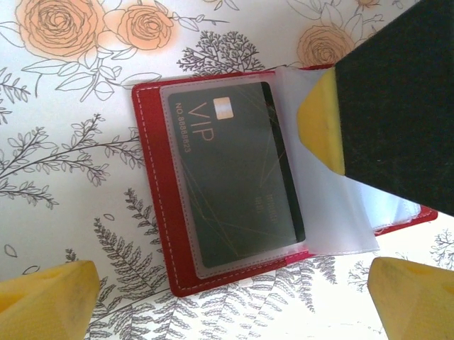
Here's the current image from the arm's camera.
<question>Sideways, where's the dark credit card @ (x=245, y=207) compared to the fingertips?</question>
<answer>The sideways correction needed to align the end effector with the dark credit card @ (x=245, y=207) is 0.6 centimetres right.</answer>
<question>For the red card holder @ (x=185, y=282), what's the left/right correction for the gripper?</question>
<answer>The off-center distance of the red card holder @ (x=185, y=282) from the gripper centerline is 2.2 centimetres left.</answer>
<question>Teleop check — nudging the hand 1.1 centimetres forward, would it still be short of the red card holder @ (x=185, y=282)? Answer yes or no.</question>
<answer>Yes.</answer>
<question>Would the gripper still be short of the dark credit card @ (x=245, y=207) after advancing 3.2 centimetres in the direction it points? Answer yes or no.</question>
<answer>Yes.</answer>
